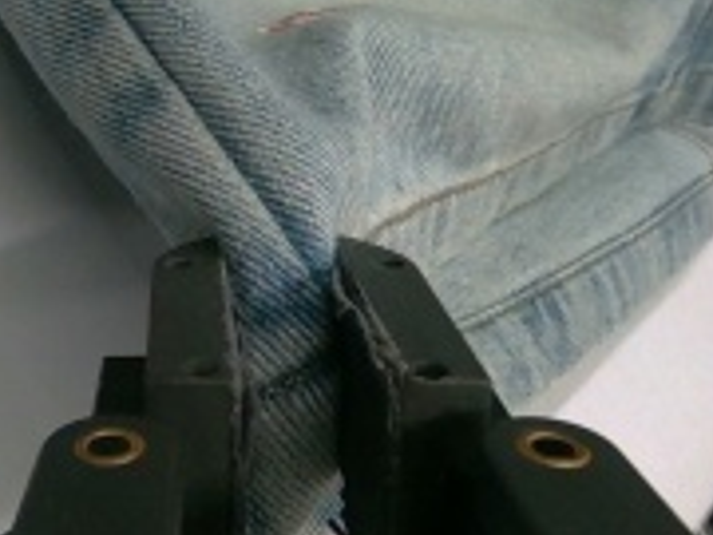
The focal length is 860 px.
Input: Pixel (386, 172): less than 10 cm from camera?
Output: No.
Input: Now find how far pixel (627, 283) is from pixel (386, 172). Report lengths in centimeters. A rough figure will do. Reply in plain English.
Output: Straight-line distance, pixel (386, 172) to pixel (627, 283): 8 cm.
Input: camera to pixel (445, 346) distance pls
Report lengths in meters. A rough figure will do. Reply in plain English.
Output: The camera sees pixel (445, 346) at a depth of 0.09 m.
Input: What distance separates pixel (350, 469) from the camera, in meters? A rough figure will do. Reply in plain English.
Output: From where the picture was taken, pixel (350, 469) is about 0.10 m away.
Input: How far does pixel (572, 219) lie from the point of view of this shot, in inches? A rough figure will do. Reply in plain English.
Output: Measured from the camera, pixel (572, 219) is 9 in away.
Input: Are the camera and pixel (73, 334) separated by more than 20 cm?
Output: No.
